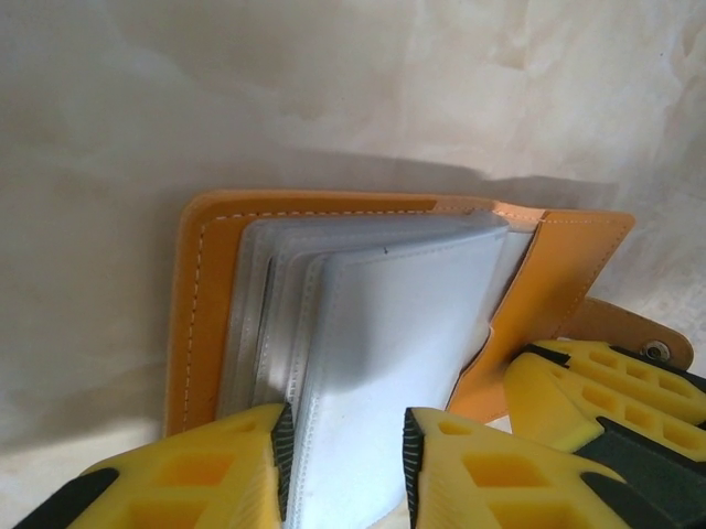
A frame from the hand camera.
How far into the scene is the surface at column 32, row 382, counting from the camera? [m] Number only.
0.076
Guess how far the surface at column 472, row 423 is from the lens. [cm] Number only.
8.0
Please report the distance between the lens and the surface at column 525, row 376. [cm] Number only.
15.7
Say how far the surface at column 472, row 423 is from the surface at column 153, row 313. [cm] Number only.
6.3
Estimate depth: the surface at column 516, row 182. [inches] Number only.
5.0
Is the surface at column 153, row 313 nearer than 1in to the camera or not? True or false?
false
